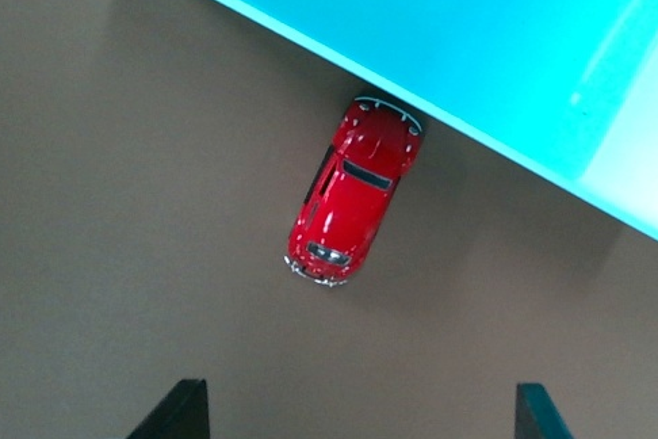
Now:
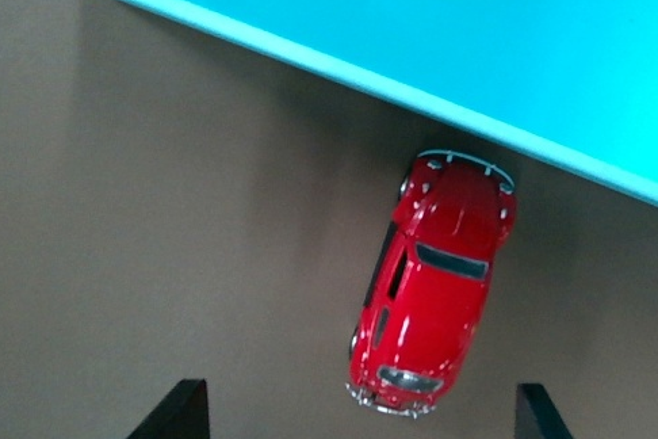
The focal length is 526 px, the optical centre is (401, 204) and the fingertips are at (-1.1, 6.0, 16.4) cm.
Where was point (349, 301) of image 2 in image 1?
[294, 197]
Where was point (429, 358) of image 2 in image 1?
[345, 242]
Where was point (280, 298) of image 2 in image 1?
[244, 189]
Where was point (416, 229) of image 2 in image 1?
[345, 150]
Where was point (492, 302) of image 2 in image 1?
[393, 209]
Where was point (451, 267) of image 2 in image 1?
[365, 179]
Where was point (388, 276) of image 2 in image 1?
[321, 181]
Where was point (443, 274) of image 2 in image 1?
[359, 183]
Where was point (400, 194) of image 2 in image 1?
[338, 125]
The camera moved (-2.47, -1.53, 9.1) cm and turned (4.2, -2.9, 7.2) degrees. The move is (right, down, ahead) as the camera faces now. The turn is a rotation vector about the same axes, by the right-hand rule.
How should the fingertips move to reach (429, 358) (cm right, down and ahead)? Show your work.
In image 1: (345, 242)
Lens distortion: small
Without the rotation = (345, 242) rotated by (-4.2, 2.9, -7.2) degrees = (379, 286)
Shift in y = 286 - 358 = -72 px
Pixels from centre = 286 - 204 = 82 px
Depth = (focal length × move down - pixels from centre × move ahead) / shift = (526 × (-1.53) - 82 × 9.1) / (-72) = (-804.78 - 746.2) / (-72) = -1550.98 / (-72) = 21.5 cm
Right of the camera = (x - centre x) × depth / focal length = (429 - 401) × 21.5 / 526 = 1.1 cm
Down from the camera = (y - centre y) × depth / focal length = (358 - 204) × 21.5 / 526 = 6.3 cm
Offset = (right, down, depth) - fingertips = (1.1, 6.3, 21.5) - (-1.1, 6.0, 16.4) = (2.2, 0.3, 5.1) cm
Between the fingers? no
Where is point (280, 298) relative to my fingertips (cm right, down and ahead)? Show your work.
In image 1: (244, 189)
Lens distortion: small
Without the rotation = (244, 189) rotated by (-4.2, 2.9, -7.2) degrees = (274, 245)
Shift in y = 245 - 298 = -53 px
Pixels from centre = 245 - 204 = 41 px
Depth = (focal length × move down - pixels from centre × move ahead) / shift = (526 × (-1.53) - 41 × 9.1) / (-53) = (-804.78 - 373.1) / (-53) = -1177.88 / (-53) = 22.2 cm
Right of the camera = (x - centre x) × depth / focal length = (280 - 401) × 22.2 / 526 = -5.1 cm
Down from the camera = (y - centre y) × depth / focal length = (298 - 204) × 22.2 / 526 = 4.0 cm
Offset = (right, down, depth) - fingertips = (-5.1, 4.0, 22.2) - (-1.1, 6.0, 16.4) = (-4.0, -2.0, 5.8) cm
Between the fingers? no
